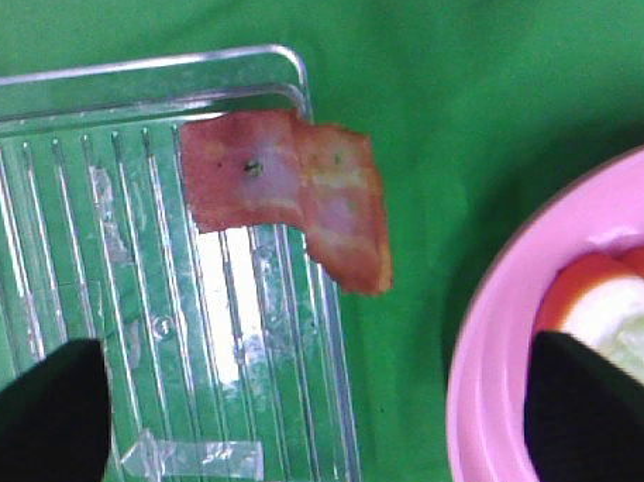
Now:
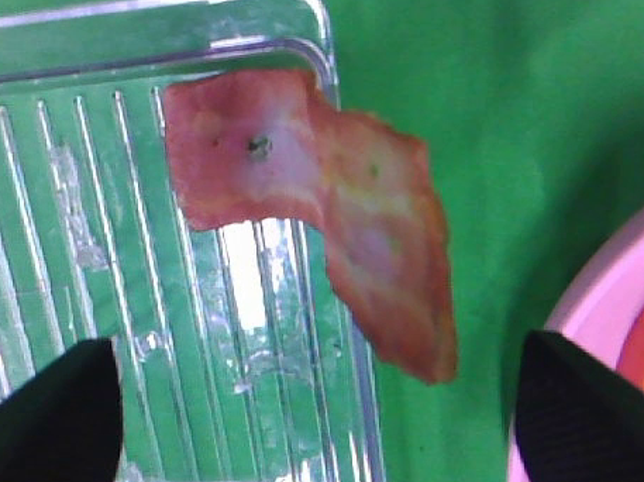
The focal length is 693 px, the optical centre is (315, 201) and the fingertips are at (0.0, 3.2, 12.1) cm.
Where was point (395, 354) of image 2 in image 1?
[353, 283]
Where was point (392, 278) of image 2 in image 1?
[350, 229]
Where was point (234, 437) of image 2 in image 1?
[231, 403]
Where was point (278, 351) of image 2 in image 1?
[267, 331]
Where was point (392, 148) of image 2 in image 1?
[349, 141]
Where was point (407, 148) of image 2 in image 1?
[358, 139]
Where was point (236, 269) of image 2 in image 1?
[234, 264]
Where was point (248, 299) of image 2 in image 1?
[244, 288]
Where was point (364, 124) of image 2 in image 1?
[330, 129]
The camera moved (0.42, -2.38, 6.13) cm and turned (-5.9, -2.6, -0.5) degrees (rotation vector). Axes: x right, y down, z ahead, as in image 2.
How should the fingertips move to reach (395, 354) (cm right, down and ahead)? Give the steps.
Same point in image 1: (353, 283)
Lens distortion: small
Corrected for the turn = (353, 283) rotated by (5.9, 2.6, 0.5) degrees = (384, 212)
Shift in y = 212 - 354 = -142 px
Pixels from centre = 212 - 201 = 11 px
Depth = (focal length * move down - pixels from centre * move ahead) / shift = (693 * (-2.38) - 11 * 6.13) / (-142) = (-1649.34 - 67.43) / (-142) = -1716.77 / (-142) = 12.1 cm
Right of the camera = (x - centre x) * depth / focal length = (395 - 315) * 12.1 / 693 = 1.4 cm
Down from the camera = (y - centre y) * depth / focal length = (354 - 201) * 12.1 / 693 = 2.7 cm
From the fingertips = (right, down, depth) - fingertips = (1.4, 2.7, 12.1) - (0.0, 3.2, 12.1) = (1.4, -0.5, 0.0) cm
Between the fingers? yes
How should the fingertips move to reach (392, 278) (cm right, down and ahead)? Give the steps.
Same point in image 1: (350, 229)
Lens distortion: small
Corrected for the turn = (350, 229) rotated by (5.9, 2.6, 0.5) degrees = (382, 158)
Shift in y = 158 - 278 = -120 px
Pixels from centre = 158 - 201 = -43 px
Depth = (focal length * move down - pixels from centre * move ahead) / shift = (693 * (-2.38) - (-43) * 6.13) / (-120) = (-1649.34 - (-263.59)) / (-120) = -1385.75 / (-120) = 11.5 cm
Right of the camera = (x - centre x) * depth / focal length = (392 - 315) * 11.5 / 693 = 1.3 cm
Down from the camera = (y - centre y) * depth / focal length = (278 - 201) * 11.5 / 693 = 1.3 cm
From the fingertips = (right, down, depth) - fingertips = (1.3, 1.3, 11.5) - (0.0, 3.2, 12.1) = (1.3, -1.9, -0.6) cm
Between the fingers? no
